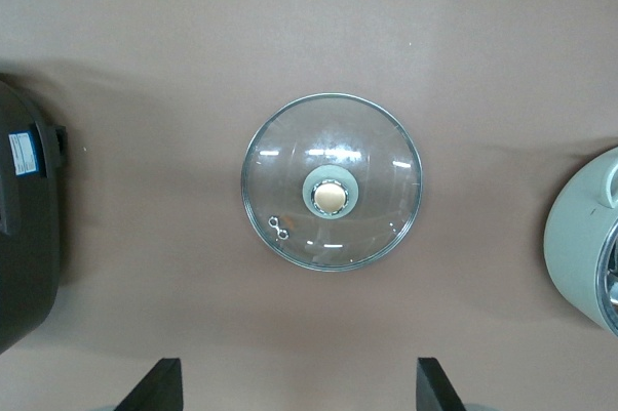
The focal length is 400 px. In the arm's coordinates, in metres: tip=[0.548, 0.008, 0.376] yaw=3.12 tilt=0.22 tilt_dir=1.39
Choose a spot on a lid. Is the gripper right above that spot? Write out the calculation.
Lid: pixel (333, 175)
Where the gripper would land: (326, 187)
Gap right in the picture: about 0.008 m
Gap up in the picture: about 0.009 m
Picture right, in the arm's axes = (cos(yaw), sin(yaw)) = (cos(3.12), sin(3.12)) = (-1.000, 0.022)
Picture up, in the arm's axes = (-sin(yaw), cos(yaw)) = (-0.022, -1.000)
Move = gap right * picture right + gap up * picture up = 0.008 * (-1.000, 0.022) + 0.009 * (-0.022, -1.000) = (-0.008, -0.009) m
Target = tip + move = (0.548, 0.008) + (-0.008, -0.009) = (0.540, -0.001) m
Distance to move = sqrt((-0.008)^2 + (-0.009)^2) = 0.012 m
Lined up (within 0.02 m)? 0.012 < 0.02, so yes
